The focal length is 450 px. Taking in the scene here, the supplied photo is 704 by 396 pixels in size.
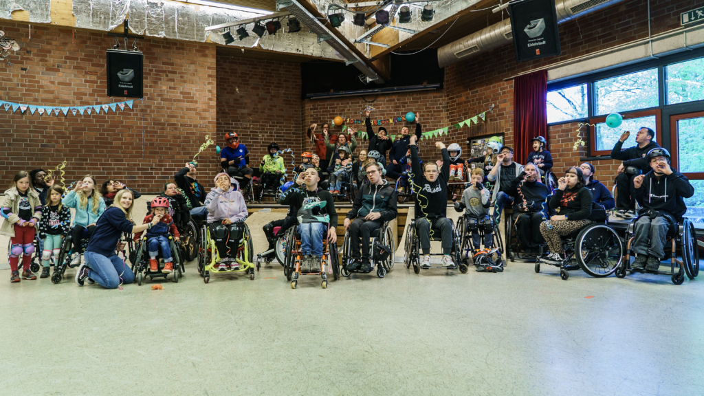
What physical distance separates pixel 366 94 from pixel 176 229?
6403 millimetres

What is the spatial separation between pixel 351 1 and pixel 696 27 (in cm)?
541

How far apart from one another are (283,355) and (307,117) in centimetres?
862

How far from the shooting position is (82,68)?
8062mm

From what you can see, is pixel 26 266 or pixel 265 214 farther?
pixel 265 214

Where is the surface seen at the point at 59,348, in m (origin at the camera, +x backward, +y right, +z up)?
(-2.55, -1.67, -0.86)

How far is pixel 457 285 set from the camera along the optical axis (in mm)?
4336

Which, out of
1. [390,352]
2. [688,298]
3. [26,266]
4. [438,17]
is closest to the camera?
[390,352]

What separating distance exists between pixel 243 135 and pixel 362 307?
748cm

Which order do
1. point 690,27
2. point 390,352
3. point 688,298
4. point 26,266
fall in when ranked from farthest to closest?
point 690,27 > point 26,266 > point 688,298 > point 390,352

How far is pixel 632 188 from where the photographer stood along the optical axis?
209 inches

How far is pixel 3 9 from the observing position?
23.5 feet

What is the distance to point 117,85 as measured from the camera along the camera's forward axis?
7195mm

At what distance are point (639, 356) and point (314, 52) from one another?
8029mm

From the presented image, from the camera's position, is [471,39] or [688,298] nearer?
[688,298]

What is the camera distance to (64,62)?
7.96 metres

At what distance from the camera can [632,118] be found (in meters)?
6.71

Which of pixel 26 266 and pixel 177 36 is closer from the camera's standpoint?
pixel 26 266

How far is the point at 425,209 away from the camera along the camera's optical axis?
5.04 metres

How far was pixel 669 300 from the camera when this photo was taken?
11.8 ft

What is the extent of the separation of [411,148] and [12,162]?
275 inches

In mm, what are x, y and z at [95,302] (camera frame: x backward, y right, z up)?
(-3752, -2152, -875)

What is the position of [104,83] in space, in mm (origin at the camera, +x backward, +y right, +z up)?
(-8180, -4541, 2097)
